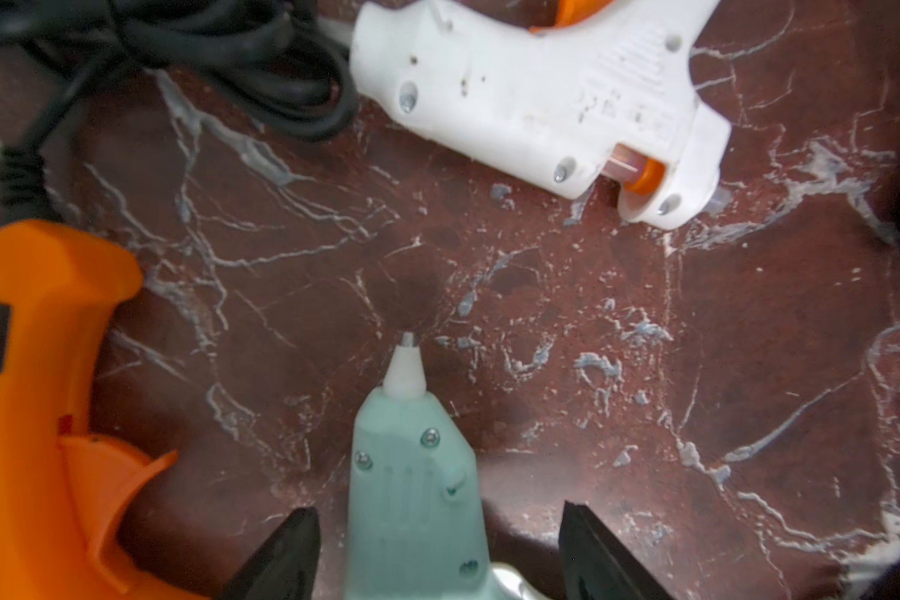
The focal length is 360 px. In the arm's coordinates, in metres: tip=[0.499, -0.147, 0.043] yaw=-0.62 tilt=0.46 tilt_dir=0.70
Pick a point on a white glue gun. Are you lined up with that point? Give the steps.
White glue gun: at (569, 103)
Where the gripper would land: (440, 520)
Offset right in the image ≈ 0.033 m
Offset up in the image ≈ 0.102 m
Image right, in the arm's axes = (cos(yaw), sin(yaw)) = (cos(-0.62), sin(-0.62)) = (0.814, -0.581)
Image up, in the arm's axes = (-sin(yaw), cos(yaw)) = (0.581, 0.814)
Move = offset right × image right + offset up × image up = 0.033 × (0.814, -0.581) + 0.102 × (0.581, 0.814) = (0.086, 0.064) m
Target = tip + move = (0.499, -0.147) + (0.086, 0.064) = (0.585, -0.083) m
Length of the move = √(0.086² + 0.064²) = 0.107 m
Lined up (within 0.02 m)? 0.107 ≥ 0.02, so no
